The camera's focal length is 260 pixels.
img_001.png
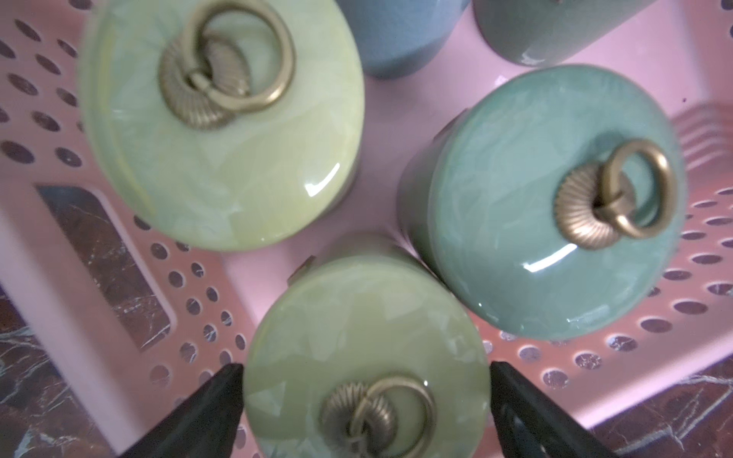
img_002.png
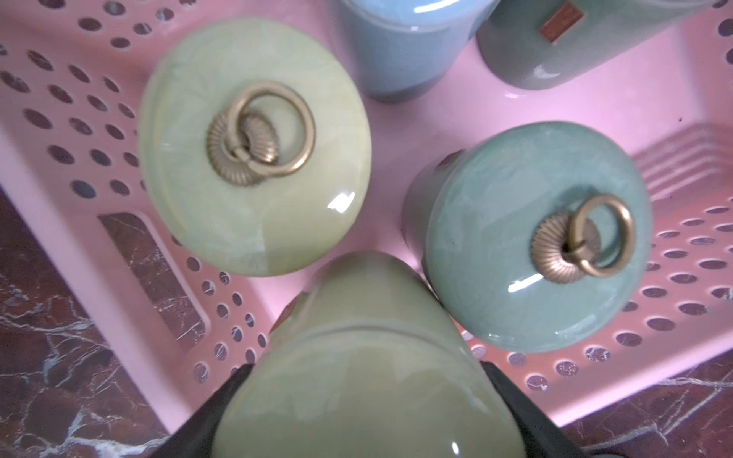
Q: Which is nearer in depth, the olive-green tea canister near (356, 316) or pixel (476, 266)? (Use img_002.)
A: olive-green tea canister near (356, 316)
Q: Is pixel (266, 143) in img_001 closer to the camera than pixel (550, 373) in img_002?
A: Yes
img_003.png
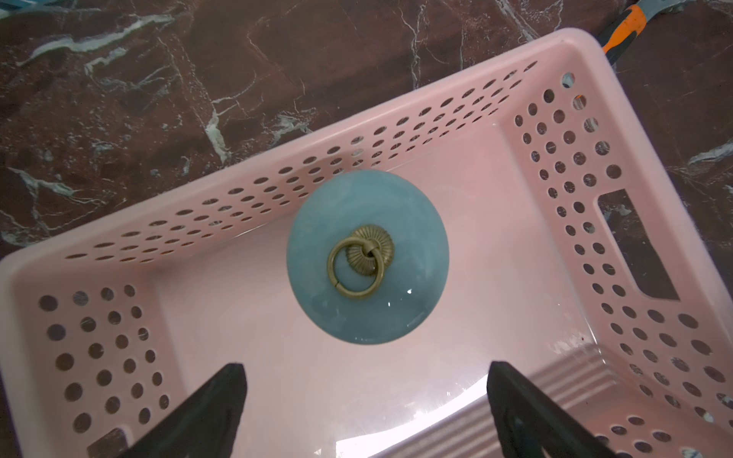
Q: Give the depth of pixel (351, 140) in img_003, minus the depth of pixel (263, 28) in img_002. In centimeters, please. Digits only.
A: 6.7
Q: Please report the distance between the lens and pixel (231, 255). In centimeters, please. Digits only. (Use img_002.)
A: 8.7
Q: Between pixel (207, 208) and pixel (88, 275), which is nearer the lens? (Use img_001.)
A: pixel (207, 208)
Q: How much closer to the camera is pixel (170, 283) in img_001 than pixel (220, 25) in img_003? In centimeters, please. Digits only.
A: 10.7
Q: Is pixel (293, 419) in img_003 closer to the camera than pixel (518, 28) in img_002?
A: No
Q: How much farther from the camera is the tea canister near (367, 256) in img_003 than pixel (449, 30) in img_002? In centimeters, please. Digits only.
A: 2.6
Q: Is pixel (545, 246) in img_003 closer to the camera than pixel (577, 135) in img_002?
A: No
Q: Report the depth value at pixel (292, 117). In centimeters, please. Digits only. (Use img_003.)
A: 22.2
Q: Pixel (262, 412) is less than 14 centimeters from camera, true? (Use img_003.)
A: No
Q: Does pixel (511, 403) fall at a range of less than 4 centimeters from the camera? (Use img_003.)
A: No
